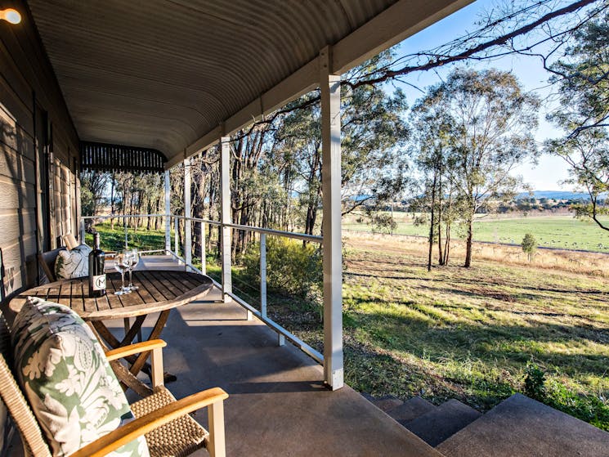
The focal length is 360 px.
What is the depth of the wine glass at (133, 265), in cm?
226.6
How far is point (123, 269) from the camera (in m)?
2.23
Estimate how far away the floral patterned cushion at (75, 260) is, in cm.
302.9
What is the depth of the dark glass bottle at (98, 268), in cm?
199.3
